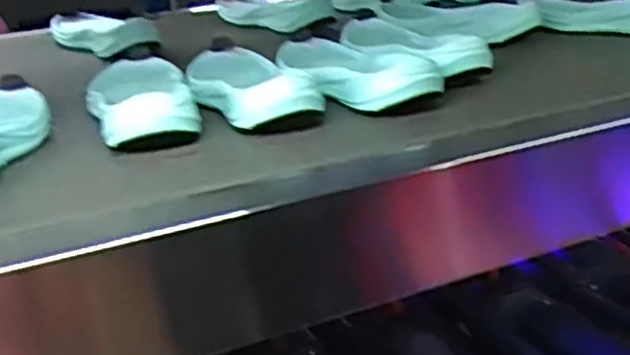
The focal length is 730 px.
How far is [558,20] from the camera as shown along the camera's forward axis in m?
0.833

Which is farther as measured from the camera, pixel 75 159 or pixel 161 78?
pixel 161 78

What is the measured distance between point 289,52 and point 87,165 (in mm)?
258

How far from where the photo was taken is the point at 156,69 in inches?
28.35

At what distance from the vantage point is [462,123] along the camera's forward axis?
678mm

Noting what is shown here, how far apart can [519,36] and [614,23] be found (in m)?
0.108

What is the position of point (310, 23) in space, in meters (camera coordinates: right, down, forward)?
(-0.006, -0.198, 0.947)

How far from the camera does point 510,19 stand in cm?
81.6

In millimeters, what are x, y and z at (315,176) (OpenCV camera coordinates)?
(1, -1, 573)

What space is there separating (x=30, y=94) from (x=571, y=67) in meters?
0.587

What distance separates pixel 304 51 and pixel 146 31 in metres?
0.248

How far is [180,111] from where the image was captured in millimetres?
583

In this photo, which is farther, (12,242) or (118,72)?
(118,72)

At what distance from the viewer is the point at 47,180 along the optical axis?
22.12 inches

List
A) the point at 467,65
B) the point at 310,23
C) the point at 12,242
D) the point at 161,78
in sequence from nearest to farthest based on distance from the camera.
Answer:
the point at 12,242 < the point at 467,65 < the point at 161,78 < the point at 310,23

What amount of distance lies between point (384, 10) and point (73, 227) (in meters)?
0.560

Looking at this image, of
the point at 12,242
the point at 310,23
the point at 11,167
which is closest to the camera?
the point at 12,242

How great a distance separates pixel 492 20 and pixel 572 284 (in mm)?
548

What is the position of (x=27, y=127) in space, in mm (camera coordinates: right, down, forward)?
(-227, -39, 579)

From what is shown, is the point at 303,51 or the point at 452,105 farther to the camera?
the point at 303,51

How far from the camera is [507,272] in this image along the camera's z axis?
117.5 centimetres

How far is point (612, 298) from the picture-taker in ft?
3.857

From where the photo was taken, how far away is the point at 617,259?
4.031 ft
